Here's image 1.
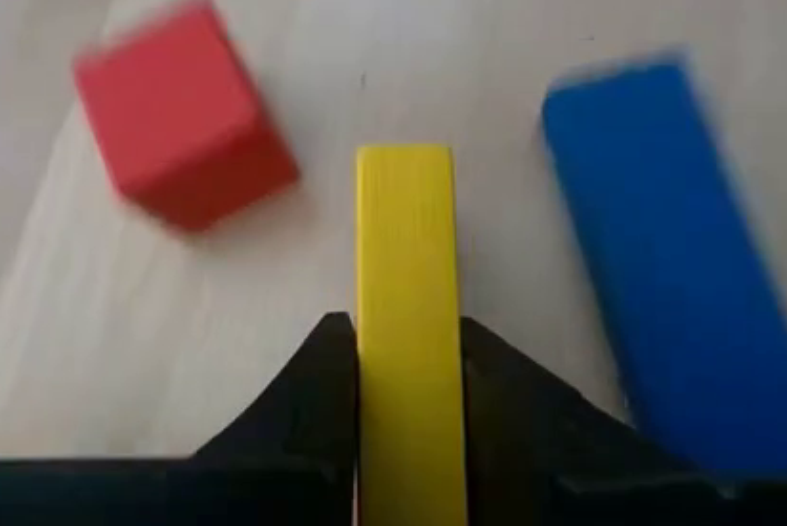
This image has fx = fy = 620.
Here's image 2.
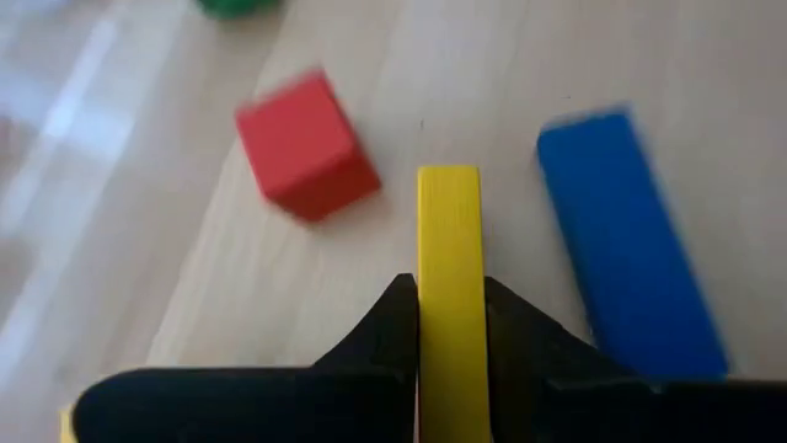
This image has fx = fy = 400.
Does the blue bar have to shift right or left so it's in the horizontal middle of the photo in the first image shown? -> left
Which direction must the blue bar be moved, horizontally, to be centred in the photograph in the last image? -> left
